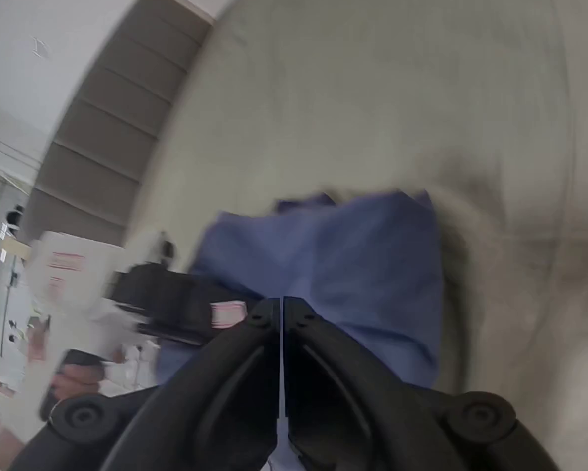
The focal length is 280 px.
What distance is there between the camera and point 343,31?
0.867 ft

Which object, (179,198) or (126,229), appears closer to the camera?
(179,198)

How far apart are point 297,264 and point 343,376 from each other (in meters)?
0.15

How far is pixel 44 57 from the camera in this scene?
1235 mm

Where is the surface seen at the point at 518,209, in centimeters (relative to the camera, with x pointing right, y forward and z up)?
(12.0, 12.1, 0.8)

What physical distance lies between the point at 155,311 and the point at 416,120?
23.2cm

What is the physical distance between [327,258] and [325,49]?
0.25m

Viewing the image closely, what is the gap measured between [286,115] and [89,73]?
2.874ft

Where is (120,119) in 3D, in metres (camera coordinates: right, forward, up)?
(-0.590, 0.777, 0.371)

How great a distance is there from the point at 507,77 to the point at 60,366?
1.297 ft

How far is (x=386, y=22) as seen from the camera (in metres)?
0.22

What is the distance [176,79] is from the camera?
897mm

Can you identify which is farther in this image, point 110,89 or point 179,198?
point 110,89

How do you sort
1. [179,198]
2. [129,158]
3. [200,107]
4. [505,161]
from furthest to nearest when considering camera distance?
[129,158] → [200,107] → [179,198] → [505,161]

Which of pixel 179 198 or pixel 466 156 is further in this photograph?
pixel 179 198

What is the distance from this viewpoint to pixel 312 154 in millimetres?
252

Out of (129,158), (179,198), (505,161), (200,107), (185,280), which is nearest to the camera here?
(505,161)

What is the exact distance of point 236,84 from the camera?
453 mm

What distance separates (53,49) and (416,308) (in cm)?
238.5

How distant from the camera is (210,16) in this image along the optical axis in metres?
0.97

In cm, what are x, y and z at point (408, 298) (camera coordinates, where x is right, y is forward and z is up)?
(6.3, 14.9, -3.6)

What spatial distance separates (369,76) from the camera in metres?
0.22

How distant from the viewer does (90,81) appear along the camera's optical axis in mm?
684
